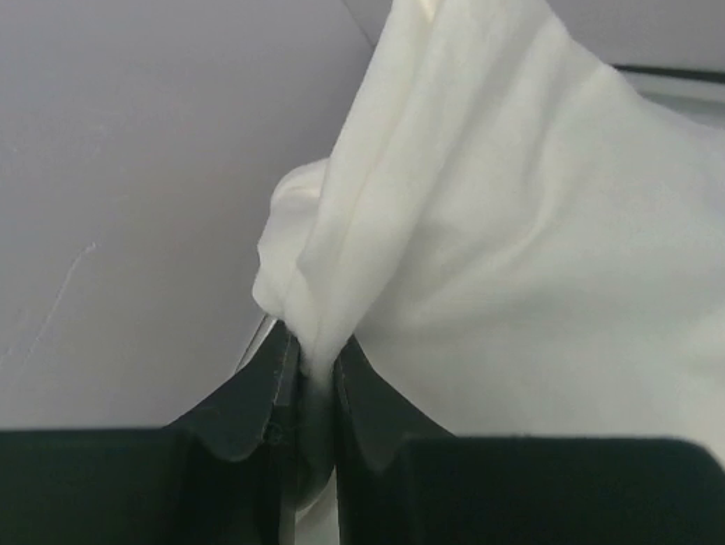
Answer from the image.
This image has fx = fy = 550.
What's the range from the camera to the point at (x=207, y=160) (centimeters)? 33.1 cm
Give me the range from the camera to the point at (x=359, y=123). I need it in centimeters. 13.2 cm
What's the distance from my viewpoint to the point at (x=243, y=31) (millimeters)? 323 mm
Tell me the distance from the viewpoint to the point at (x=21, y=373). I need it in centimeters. 27.8 cm
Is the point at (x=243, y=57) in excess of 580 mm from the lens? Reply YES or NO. NO
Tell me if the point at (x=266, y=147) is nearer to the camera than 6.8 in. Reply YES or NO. NO
